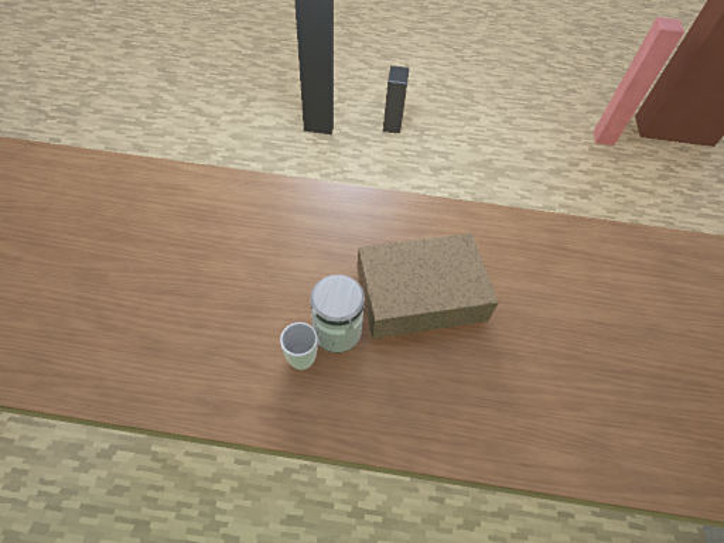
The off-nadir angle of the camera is 33°.
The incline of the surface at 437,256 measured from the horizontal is 0°.
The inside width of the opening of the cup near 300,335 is 1.8 inches.
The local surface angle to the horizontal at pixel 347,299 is 0°.
